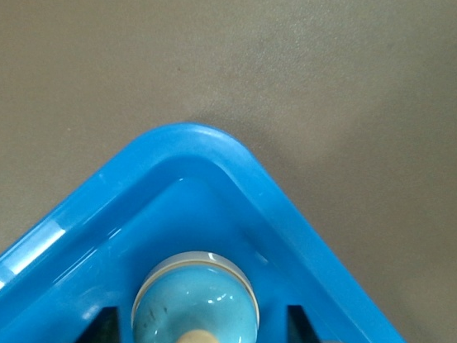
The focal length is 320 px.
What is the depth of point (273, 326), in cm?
17.7
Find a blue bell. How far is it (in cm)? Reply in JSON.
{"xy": [196, 319], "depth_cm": 13.4}
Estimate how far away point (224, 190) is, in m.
0.154
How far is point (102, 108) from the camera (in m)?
0.163
